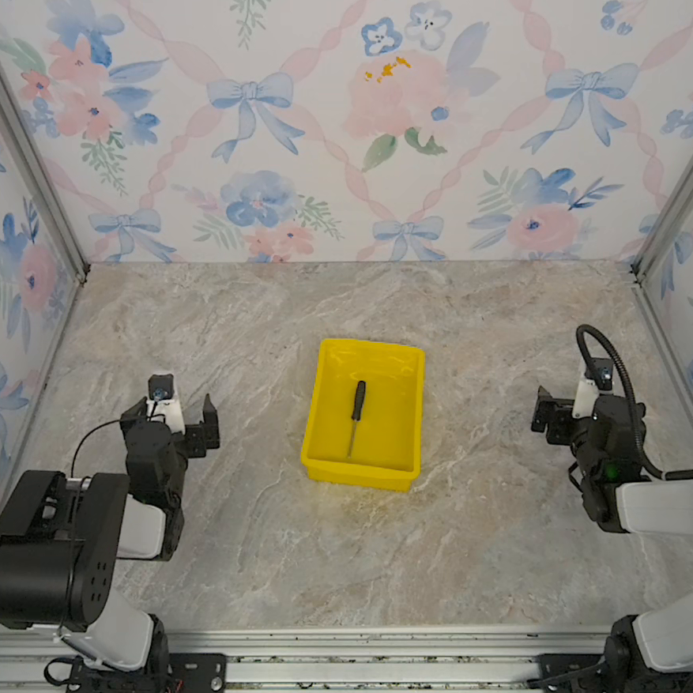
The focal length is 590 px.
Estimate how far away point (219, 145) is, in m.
1.046
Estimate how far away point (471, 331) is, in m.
1.127
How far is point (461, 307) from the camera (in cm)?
116.0
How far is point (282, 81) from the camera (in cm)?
95.7
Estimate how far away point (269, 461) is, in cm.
95.6
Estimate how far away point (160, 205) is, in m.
1.144
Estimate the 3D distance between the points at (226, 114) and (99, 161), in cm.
25.9
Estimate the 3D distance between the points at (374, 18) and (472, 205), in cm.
40.7
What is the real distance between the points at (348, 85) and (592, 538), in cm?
80.2
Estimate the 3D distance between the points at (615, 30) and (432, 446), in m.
0.701
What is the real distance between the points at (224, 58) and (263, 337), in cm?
48.2
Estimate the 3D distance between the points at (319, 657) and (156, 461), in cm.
34.8
